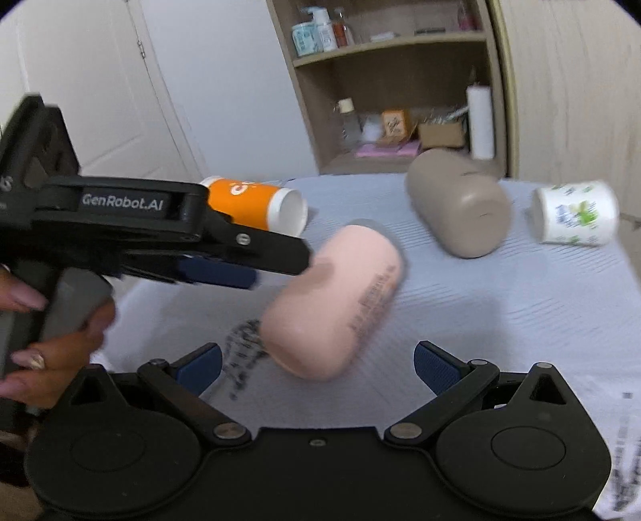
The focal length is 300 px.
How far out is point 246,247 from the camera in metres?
0.128

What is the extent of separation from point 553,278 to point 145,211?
0.938 ft

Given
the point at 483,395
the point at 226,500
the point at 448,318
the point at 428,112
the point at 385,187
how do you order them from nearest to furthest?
1. the point at 226,500
2. the point at 483,395
3. the point at 448,318
4. the point at 385,187
5. the point at 428,112

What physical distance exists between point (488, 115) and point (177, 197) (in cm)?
72.4

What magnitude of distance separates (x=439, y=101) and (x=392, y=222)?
69.2 centimetres

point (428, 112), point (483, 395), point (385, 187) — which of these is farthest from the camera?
point (428, 112)

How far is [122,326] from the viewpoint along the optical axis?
302mm

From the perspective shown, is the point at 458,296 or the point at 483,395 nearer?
the point at 483,395

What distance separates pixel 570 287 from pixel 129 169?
1454 millimetres

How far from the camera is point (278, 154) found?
47.97 inches

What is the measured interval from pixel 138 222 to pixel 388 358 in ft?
0.552

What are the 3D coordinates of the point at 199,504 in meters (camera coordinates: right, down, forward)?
(-0.020, 0.037, 0.035)

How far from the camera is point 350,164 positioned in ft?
2.541

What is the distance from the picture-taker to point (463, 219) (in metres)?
0.215

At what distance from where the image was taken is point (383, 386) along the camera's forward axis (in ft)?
0.581

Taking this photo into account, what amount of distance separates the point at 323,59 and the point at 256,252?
68.5 cm

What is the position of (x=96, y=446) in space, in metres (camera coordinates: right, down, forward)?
(-0.046, 0.035, 0.041)

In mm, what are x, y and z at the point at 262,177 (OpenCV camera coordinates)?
(-265, -468, 1340)

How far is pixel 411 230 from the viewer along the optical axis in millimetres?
303

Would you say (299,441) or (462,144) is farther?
(462,144)

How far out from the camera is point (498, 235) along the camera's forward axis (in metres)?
0.222

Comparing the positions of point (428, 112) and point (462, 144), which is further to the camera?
point (428, 112)

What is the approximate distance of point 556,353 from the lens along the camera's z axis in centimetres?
15.0
